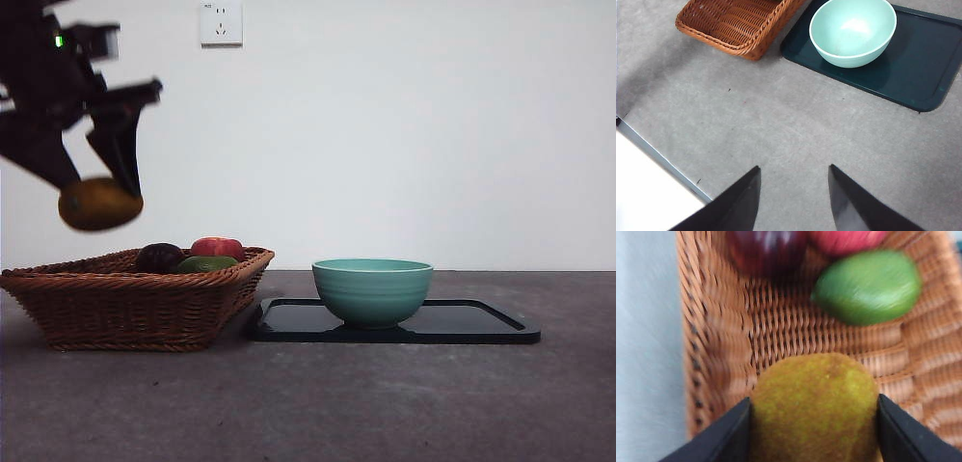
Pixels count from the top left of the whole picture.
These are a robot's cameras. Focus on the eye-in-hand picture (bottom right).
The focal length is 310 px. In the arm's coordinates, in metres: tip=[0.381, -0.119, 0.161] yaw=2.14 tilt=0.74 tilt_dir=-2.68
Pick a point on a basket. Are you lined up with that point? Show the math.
Basket: at (932, 364)
Spot straight below the gripper: (817, 405)
Error right in the picture: about 0.097 m
Error up in the picture: about 0.045 m
Picture right, in the arm's axes = (cos(yaw), sin(yaw)) = (cos(2.14), sin(2.14)) = (-0.539, 0.842)
Picture up, in the arm's axes = (-sin(yaw), cos(yaw)) = (-0.842, -0.539)
Move = error right * picture right + error up * picture up = 0.097 * (-0.539, 0.842) + 0.045 * (-0.842, -0.539) = (-0.090, 0.057) m
Goal = tip + move = (0.381, -0.119) + (-0.090, 0.057) = (0.291, -0.062) m
Length of the move = sqrt((-0.090)^2 + 0.057^2) = 0.107 m
Lined up (within 0.02 m)? 0.107 >= 0.02, so no
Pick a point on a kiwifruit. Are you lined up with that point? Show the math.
Kiwifruit: at (813, 422)
Spot straight below the gripper: (817, 405)
Error right in the picture: about -0.003 m
Error up in the picture: about -0.008 m
Picture right, in the arm's axes = (cos(yaw), sin(yaw)) = (cos(2.14), sin(2.14)) = (-0.539, 0.842)
Picture up, in the arm's axes = (-sin(yaw), cos(yaw)) = (-0.842, -0.539)
Move = error right * picture right + error up * picture up = -0.003 * (-0.539, 0.842) + (-0.008) * (-0.842, -0.539) = (0.008, 0.002) m
Goal = tip + move = (0.381, -0.119) + (0.008, 0.002) = (0.389, -0.117) m
Length of the move = sqrt(0.008^2 + 0.002^2) = 0.008 m
Lined up (within 0.02 m)? 0.008 < 0.02, so yes
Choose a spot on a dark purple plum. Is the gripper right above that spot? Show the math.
Dark purple plum: at (765, 235)
Spot straight below the gripper: (817, 405)
Error right in the picture: about -0.029 m
Error up in the picture: about 0.121 m
Picture right, in the arm's axes = (cos(yaw), sin(yaw)) = (cos(2.14), sin(2.14)) = (-0.539, 0.842)
Picture up, in the arm's axes = (-sin(yaw), cos(yaw)) = (-0.842, -0.539)
Move = error right * picture right + error up * picture up = -0.029 * (-0.539, 0.842) + 0.121 * (-0.842, -0.539) = (-0.086, -0.090) m
Goal = tip + move = (0.381, -0.119) + (-0.086, -0.090) = (0.295, -0.209) m
Length of the move = sqrt((-0.086)^2 + (-0.090)^2) = 0.124 m
Lined up (within 0.02 m)? 0.124 >= 0.02, so no
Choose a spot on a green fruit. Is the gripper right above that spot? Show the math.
Green fruit: at (868, 287)
Spot straight below the gripper: (817, 405)
Error right in the picture: about 0.042 m
Error up in the picture: about 0.090 m
Picture right, in the arm's axes = (cos(yaw), sin(yaw)) = (cos(2.14), sin(2.14)) = (-0.539, 0.842)
Picture up, in the arm's axes = (-sin(yaw), cos(yaw)) = (-0.842, -0.539)
Move = error right * picture right + error up * picture up = 0.042 * (-0.539, 0.842) + 0.090 * (-0.842, -0.539) = (-0.098, -0.013) m
Goal = tip + move = (0.381, -0.119) + (-0.098, -0.013) = (0.283, -0.132) m
Length of the move = sqrt((-0.098)^2 + (-0.013)^2) = 0.099 m
Lined up (within 0.02 m)? 0.099 >= 0.02, so no
